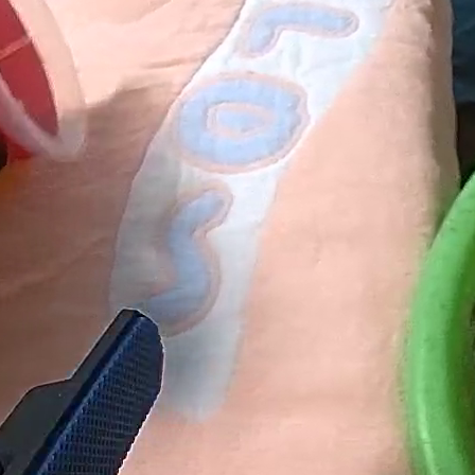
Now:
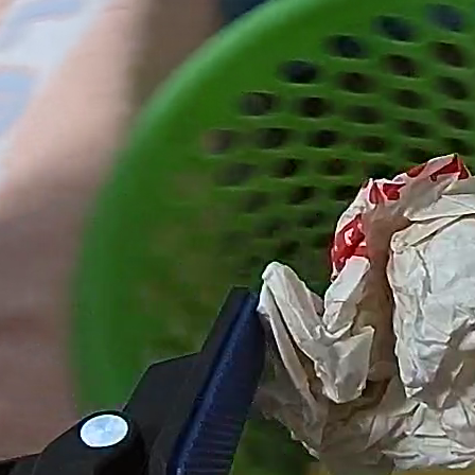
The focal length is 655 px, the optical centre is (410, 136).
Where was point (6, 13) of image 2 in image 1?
[247, 9]
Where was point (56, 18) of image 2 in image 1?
[320, 33]
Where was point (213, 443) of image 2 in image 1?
on the gripper
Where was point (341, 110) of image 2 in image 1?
out of view
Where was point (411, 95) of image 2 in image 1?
out of view
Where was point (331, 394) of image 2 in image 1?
moved
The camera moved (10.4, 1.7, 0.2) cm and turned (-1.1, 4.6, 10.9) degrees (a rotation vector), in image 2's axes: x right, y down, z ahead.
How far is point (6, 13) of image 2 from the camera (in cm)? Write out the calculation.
Match in image 1: (247, 9)
Lens distortion: too large to triangulate
Depth ≈ 30.5 cm
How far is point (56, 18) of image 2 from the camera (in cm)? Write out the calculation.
Match in image 1: (320, 33)
Lens distortion: too large to triangulate
Depth ≈ 29.2 cm
